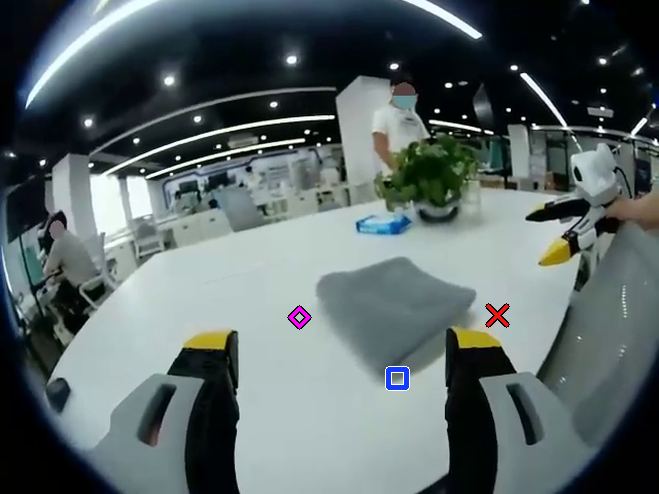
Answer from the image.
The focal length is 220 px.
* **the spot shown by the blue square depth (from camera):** 19.5 centimetres
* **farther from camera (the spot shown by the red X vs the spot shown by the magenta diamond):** The spot shown by the magenta diamond
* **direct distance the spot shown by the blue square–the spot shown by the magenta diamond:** 19.1 centimetres
